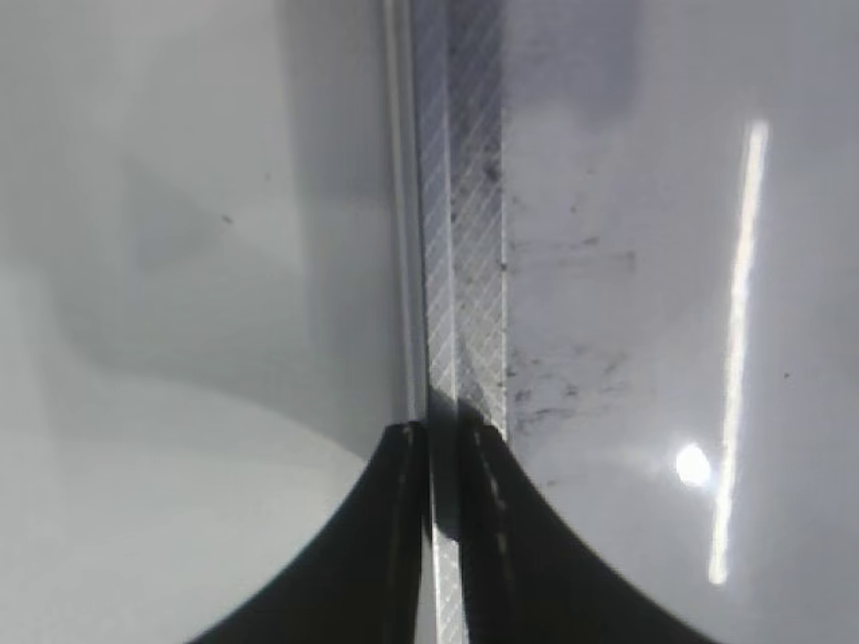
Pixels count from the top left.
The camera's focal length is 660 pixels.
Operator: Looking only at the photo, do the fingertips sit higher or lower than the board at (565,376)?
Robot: In the photo, the fingertips appear lower than the board at (565,376).
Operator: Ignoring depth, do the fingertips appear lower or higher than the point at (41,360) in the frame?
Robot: In the frame, the fingertips appear lower than the point at (41,360).
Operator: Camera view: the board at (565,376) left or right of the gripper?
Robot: Right!
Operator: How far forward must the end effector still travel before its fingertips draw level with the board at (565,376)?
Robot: That'd be 0.007 m.
